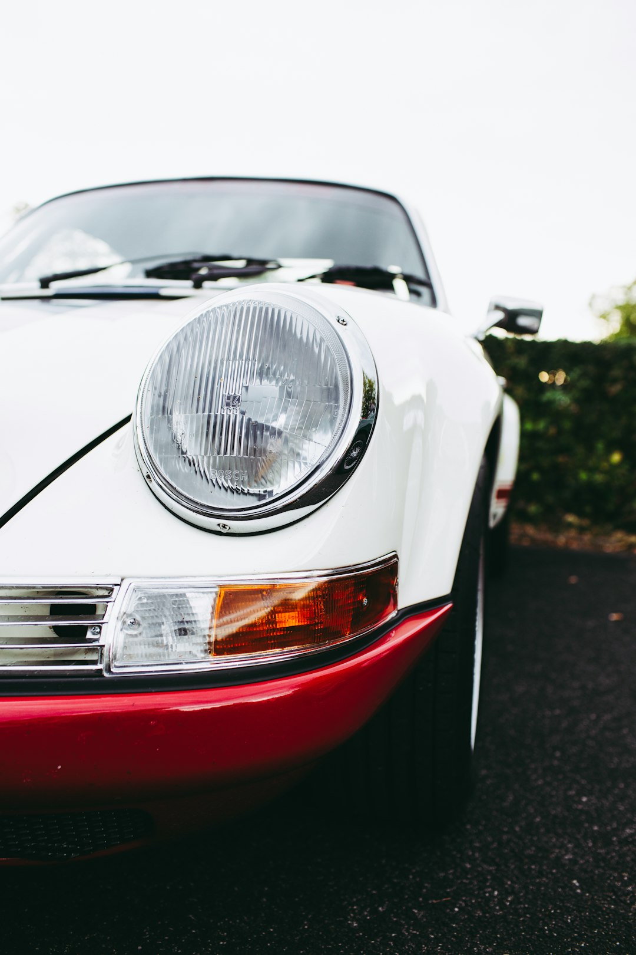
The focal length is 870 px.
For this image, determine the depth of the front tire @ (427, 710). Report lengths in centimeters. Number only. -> 91.4
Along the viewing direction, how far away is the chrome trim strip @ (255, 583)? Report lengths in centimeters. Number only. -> 67.7
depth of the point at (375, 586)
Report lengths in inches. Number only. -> 28.8
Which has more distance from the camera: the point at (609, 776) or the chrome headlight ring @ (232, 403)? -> point at (609, 776)
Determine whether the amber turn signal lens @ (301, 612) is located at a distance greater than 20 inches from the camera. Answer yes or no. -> yes
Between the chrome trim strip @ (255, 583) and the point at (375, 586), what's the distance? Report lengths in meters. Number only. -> 0.112
